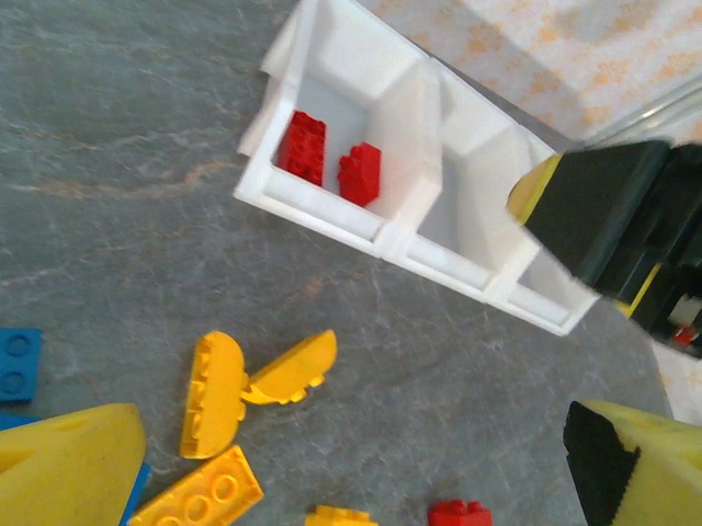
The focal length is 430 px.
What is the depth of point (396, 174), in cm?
33.4
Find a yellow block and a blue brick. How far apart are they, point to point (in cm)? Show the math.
Yellow block: at (281, 382), depth ≈ 24.4 cm
Blue brick: at (20, 344), depth ≈ 19.1 cm
Gap in the image plane ≈ 11.4 cm
Depth gap = 24.4 - 19.1 = 5.3 cm
Straight-line distance = √(gap in the image plane² + depth gap²) = √(11.4² + 5.3²) = 12.6 cm
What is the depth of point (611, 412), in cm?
8.1
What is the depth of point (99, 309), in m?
0.232
